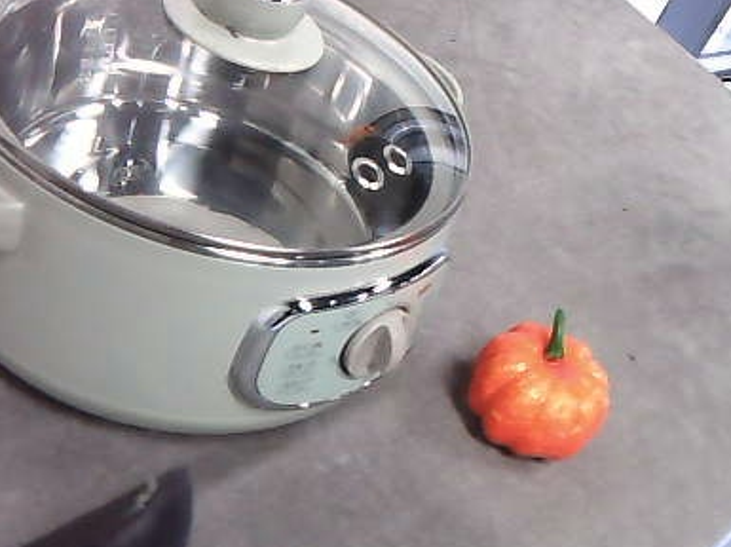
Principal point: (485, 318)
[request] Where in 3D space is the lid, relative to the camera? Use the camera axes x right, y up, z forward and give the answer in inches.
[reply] (-5.6, 3.8, 19.1)
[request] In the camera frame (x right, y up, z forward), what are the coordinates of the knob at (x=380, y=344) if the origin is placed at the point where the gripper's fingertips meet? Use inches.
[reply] (-1.9, 0.6, 10.4)
